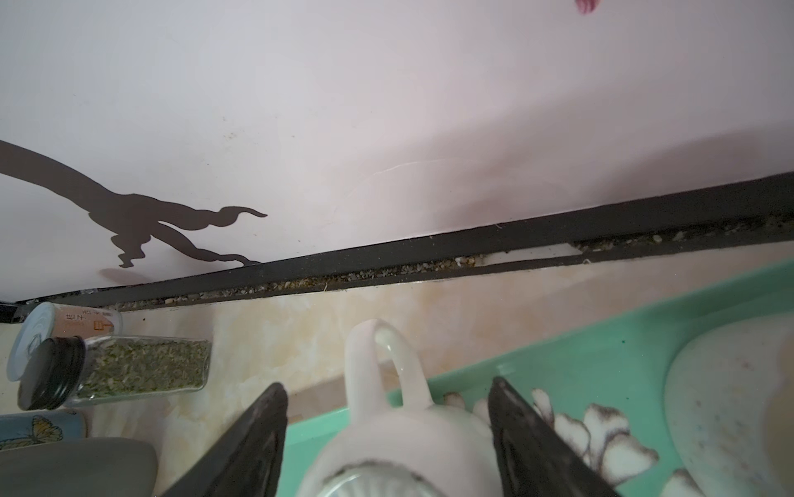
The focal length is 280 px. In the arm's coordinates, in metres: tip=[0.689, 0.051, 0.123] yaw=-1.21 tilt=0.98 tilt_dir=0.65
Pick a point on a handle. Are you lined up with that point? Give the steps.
Handle: at (368, 404)
Where the gripper would land, going straight down: (443, 388)
Gap right in the picture ≈ -0.011 m
Gap up in the picture ≈ -0.003 m
Picture right, in the arm's axes = (cos(yaw), sin(yaw)) = (cos(-1.21), sin(-1.21)) = (0.353, -0.936)
Picture up, in the arm's axes = (-sin(yaw), cos(yaw)) = (0.936, 0.353)
Move = gap right * picture right + gap up * picture up = -0.011 * (0.353, -0.936) + (-0.003) * (0.936, 0.353) = (-0.007, 0.009) m
New position = tip + move = (0.689, 0.051) + (-0.007, 0.009) = (0.682, 0.060) m
Distance to move = sqrt((-0.007)^2 + 0.009^2) = 0.011 m
Lined up (within 0.02 m)? 0.011 < 0.02, so yes
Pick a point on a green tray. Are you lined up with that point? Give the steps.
Green tray: at (605, 365)
Where the gripper would land, going straight down: (443, 388)
Gap right in the picture ≈ 0.087 m
Gap up in the picture ≈ 0.010 m
Picture right, in the arm's axes = (cos(yaw), sin(yaw)) = (cos(-1.21), sin(-1.21)) = (0.353, -0.936)
Picture up, in the arm's axes = (-sin(yaw), cos(yaw)) = (0.936, 0.353)
Move = gap right * picture right + gap up * picture up = 0.087 * (0.353, -0.936) + 0.010 * (0.936, 0.353) = (0.040, -0.078) m
New position = tip + move = (0.689, 0.051) + (0.040, -0.078) = (0.729, -0.027) m
Distance to move = sqrt(0.040^2 + (-0.078)^2) = 0.088 m
Lined up (within 0.02 m)? 0.088 >= 0.02, so no
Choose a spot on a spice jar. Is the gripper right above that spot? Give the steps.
Spice jar: at (108, 368)
Where the gripper would land, going straight down: (443, 388)
Gap right in the picture ≈ -0.224 m
Gap up in the picture ≈ 0.014 m
Picture right, in the arm's axes = (cos(yaw), sin(yaw)) = (cos(-1.21), sin(-1.21)) = (0.353, -0.936)
Picture up, in the arm's axes = (-sin(yaw), cos(yaw)) = (0.936, 0.353)
Move = gap right * picture right + gap up * picture up = -0.224 * (0.353, -0.936) + 0.014 * (0.936, 0.353) = (-0.066, 0.215) m
New position = tip + move = (0.689, 0.051) + (-0.066, 0.215) = (0.623, 0.266) m
Distance to move = sqrt((-0.066)^2 + 0.215^2) = 0.225 m
Lined up (within 0.02 m)? 0.225 >= 0.02, so no
